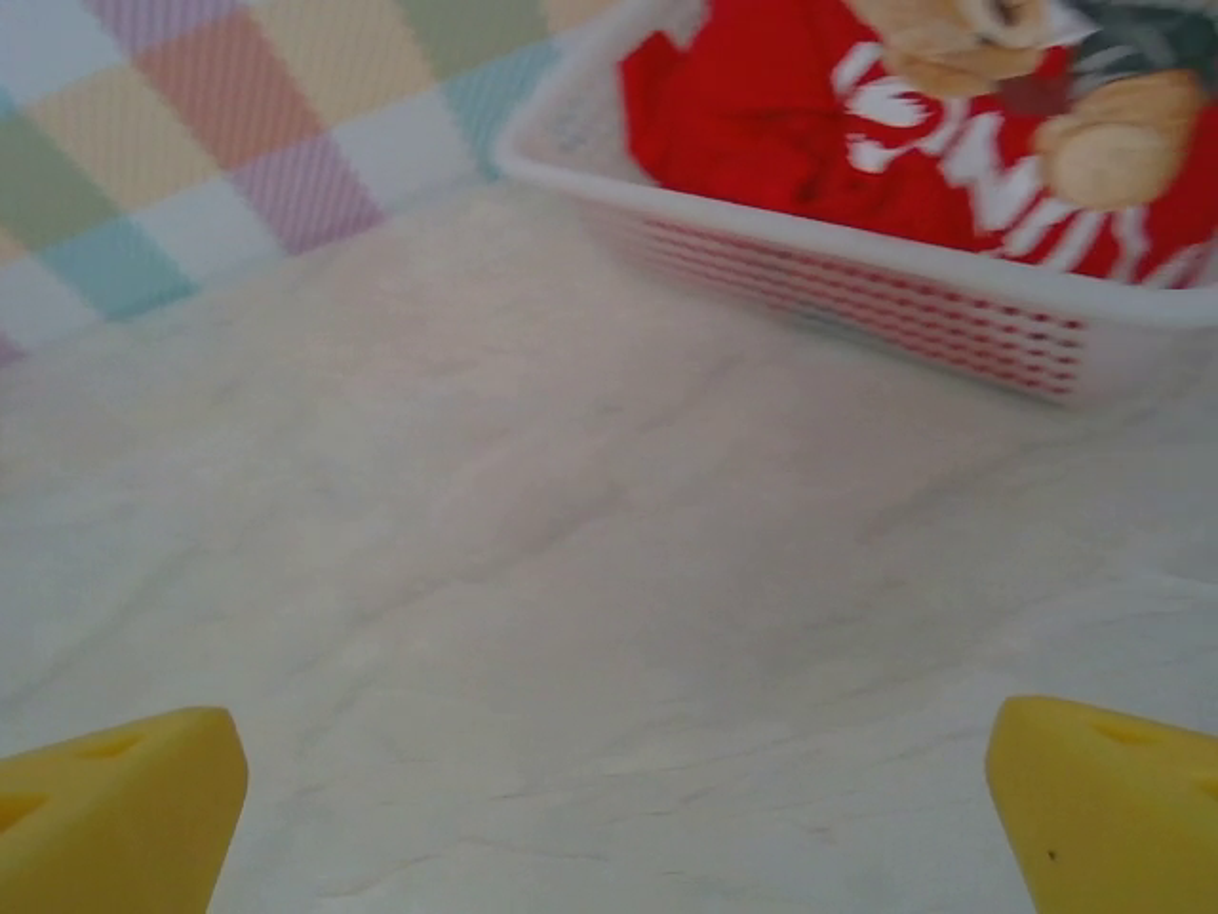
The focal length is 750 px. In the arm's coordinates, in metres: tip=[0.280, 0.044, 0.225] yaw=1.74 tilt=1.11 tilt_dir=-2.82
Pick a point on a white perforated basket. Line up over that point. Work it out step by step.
White perforated basket: at (1062, 337)
Spot straight below the gripper: (789, 907)
Gap right in the picture ≈ 0.137 m
Gap up in the picture ≈ 0.183 m
Picture right, in the arm's axes = (cos(yaw), sin(yaw)) = (cos(1.74), sin(1.74)) = (-0.168, 0.986)
Picture up, in the arm's axes = (-sin(yaw), cos(yaw)) = (-0.986, -0.168)
Move = gap right × picture right + gap up × picture up = 0.137 × (-0.168, 0.986) + 0.183 × (-0.986, -0.168) = (-0.203, 0.104) m
Target = tip + move = (0.280, 0.044) + (-0.203, 0.104) = (0.077, 0.148) m
Length of the move = √((-0.203)² + 0.104²) = 0.228 m
Lined up to begin with (within 0.02 m)? 0.228 ≥ 0.02, so no
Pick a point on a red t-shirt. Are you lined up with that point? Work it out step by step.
Red t-shirt: at (781, 113)
Spot straight below the gripper: (789, 907)
Gap right in the picture ≈ 0.053 m
Gap up in the picture ≈ 0.324 m
Picture right, in the arm's axes = (cos(yaw), sin(yaw)) = (cos(1.74), sin(1.74)) = (-0.168, 0.986)
Picture up, in the arm's axes = (-sin(yaw), cos(yaw)) = (-0.986, -0.168)
Move = gap right × picture right + gap up × picture up = 0.053 × (-0.168, 0.986) + 0.324 × (-0.986, -0.168) = (-0.328, -0.002) m
Target = tip + move = (0.280, 0.044) + (-0.328, -0.002) = (-0.048, 0.042) m
Length of the move = √((-0.328)² + (-0.002)²) = 0.328 m
Lined up (within 0.02 m)? 0.328 ≥ 0.02, so no
